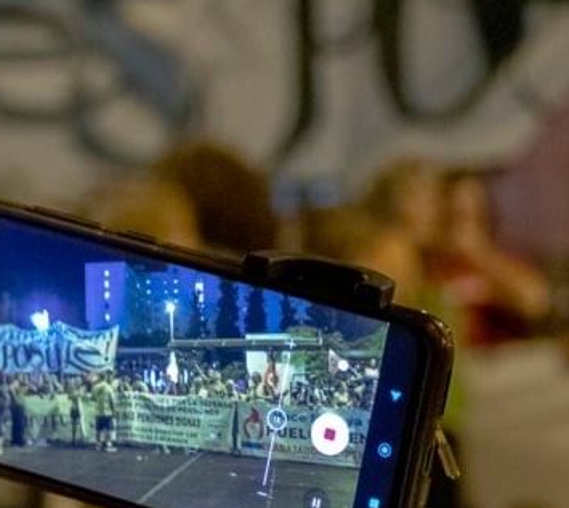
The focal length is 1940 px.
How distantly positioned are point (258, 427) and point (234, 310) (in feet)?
0.32

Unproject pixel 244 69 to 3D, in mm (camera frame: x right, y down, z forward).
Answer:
(-118, -542, 5726)

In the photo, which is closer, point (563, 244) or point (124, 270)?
point (124, 270)

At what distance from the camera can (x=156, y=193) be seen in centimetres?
425

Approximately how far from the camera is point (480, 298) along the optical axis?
5.86 m

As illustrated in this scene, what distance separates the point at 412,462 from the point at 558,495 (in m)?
4.35

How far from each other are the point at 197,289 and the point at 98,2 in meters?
4.33

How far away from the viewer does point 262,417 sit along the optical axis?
1.55m

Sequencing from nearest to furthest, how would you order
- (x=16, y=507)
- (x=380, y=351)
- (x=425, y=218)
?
(x=380, y=351) → (x=16, y=507) → (x=425, y=218)

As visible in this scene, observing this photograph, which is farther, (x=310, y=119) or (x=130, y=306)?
(x=310, y=119)

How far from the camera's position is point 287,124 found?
18.8 ft

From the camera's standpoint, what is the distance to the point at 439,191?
582cm

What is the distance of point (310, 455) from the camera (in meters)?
1.52

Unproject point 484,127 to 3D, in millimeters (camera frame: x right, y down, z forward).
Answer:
(586, -370, 5681)

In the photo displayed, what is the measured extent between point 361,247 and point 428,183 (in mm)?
954

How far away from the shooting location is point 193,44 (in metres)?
5.70

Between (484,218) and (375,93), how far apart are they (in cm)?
52

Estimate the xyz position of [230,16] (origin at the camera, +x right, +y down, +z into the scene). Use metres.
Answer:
(-0.16, -0.70, 5.74)

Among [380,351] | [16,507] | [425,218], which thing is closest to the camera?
[380,351]

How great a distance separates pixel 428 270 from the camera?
582cm

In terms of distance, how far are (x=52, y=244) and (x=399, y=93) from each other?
4211 mm

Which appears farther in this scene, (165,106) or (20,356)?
(165,106)

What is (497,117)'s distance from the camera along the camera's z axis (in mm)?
5685
